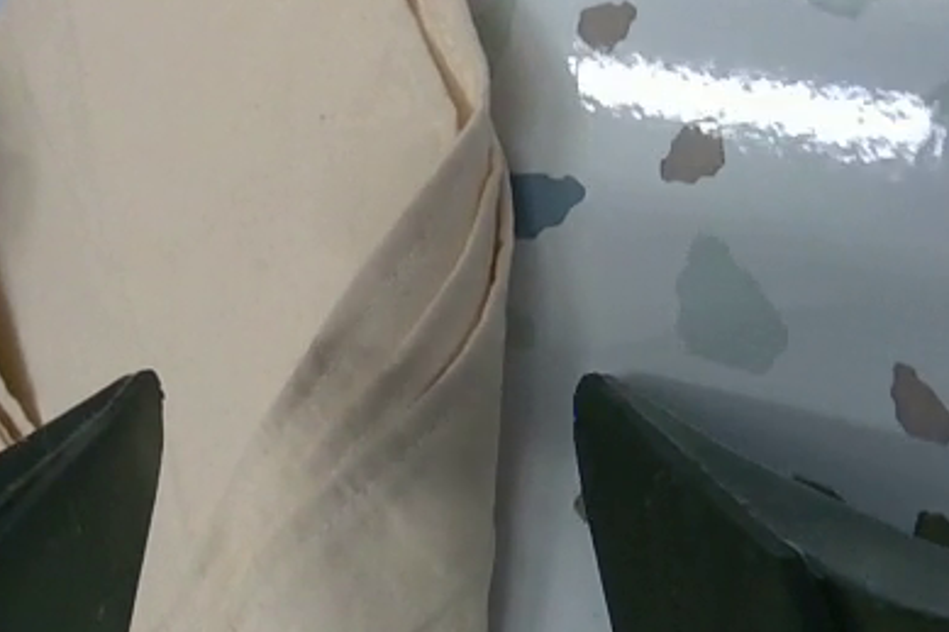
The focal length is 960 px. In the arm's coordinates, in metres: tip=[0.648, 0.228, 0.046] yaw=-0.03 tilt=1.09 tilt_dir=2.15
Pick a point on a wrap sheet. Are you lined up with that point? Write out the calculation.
Wrap sheet: at (208, 167)
Going straight down, the gripper lands at: (424, 387)
Offset right in the picture ≈ -0.082 m
Offset up in the picture ≈ 0.040 m
Picture right, in the arm's axes = (cos(yaw), sin(yaw)) = (cos(-0.03), sin(-0.03)) = (1.000, -0.030)
Picture up, in the arm's axes = (-sin(yaw), cos(yaw)) = (0.030, 1.000)
Move = offset right * picture right + offset up * picture up = -0.082 * (1.000, -0.030) + 0.040 * (0.030, 1.000) = (-0.081, 0.042) m
Goal = tip + move = (0.648, 0.228) + (-0.081, 0.042) = (0.567, 0.270) m
Length of the move = sqrt((-0.081)^2 + 0.042^2) = 0.091 m
Lined up (within 0.02 m)? 0.091 >= 0.02, so no
